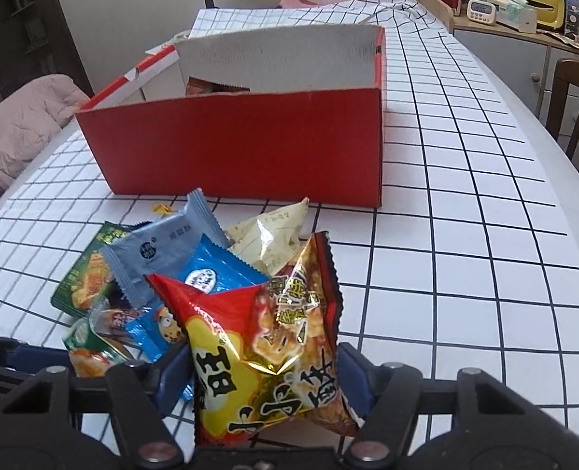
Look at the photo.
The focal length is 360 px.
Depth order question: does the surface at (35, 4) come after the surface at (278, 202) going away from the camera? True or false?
True.

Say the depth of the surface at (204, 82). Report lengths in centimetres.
38.1

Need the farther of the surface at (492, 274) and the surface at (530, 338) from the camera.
surface at (492, 274)

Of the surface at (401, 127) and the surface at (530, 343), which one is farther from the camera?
surface at (401, 127)

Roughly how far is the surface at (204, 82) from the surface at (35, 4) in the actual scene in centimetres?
292.9

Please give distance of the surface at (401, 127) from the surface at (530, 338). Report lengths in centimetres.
27.8

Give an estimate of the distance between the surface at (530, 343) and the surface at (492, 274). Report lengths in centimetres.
6.0

